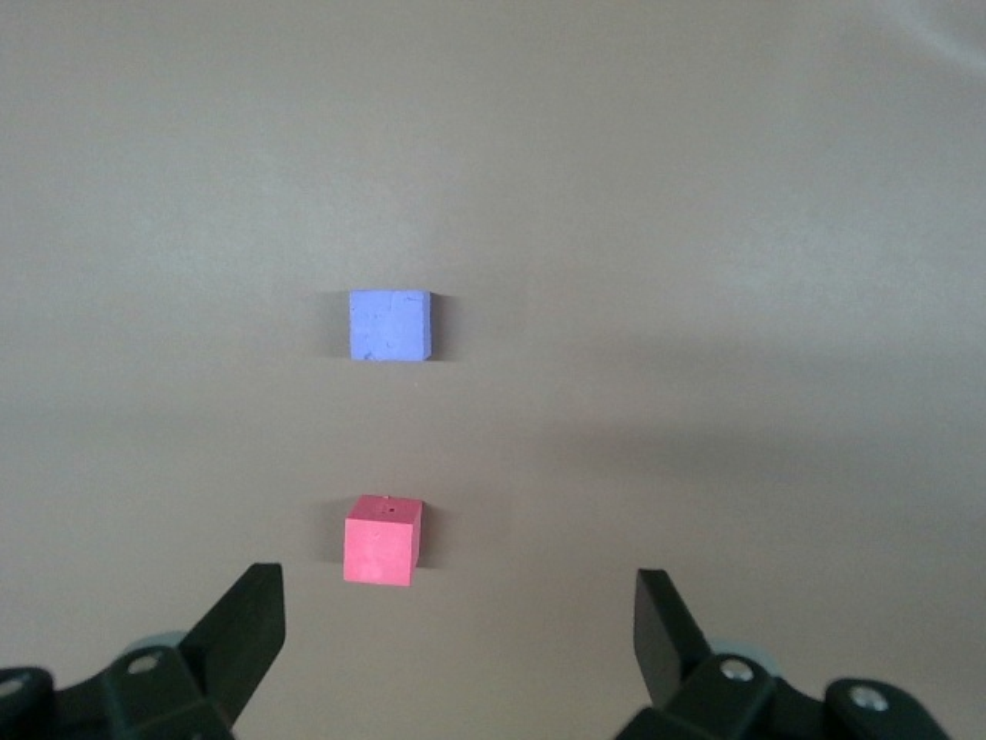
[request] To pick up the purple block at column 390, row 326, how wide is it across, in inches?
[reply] 2.7 inches
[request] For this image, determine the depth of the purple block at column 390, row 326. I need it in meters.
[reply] 0.500 meters
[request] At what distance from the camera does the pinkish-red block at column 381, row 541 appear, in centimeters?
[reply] 52.7 centimeters
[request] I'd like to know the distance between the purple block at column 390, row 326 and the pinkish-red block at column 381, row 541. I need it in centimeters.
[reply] 19.1 centimeters
